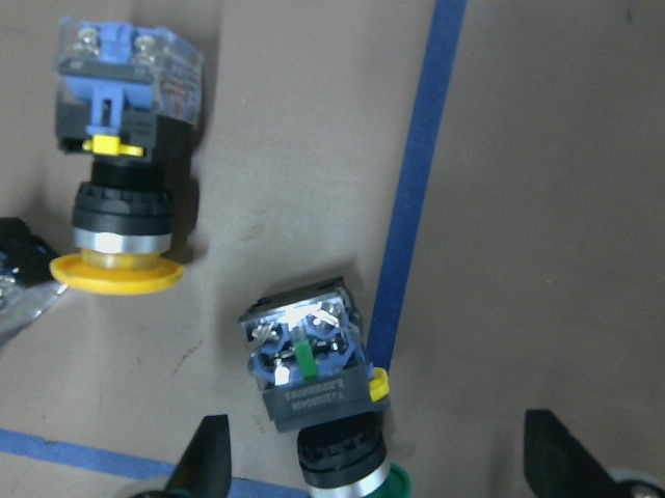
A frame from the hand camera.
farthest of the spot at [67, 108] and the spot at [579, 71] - the spot at [579, 71]
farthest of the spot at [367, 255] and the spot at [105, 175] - the spot at [367, 255]
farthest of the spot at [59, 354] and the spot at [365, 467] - the spot at [59, 354]
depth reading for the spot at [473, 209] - 16.7 centimetres
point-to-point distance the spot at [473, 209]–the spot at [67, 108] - 12.9 centimetres
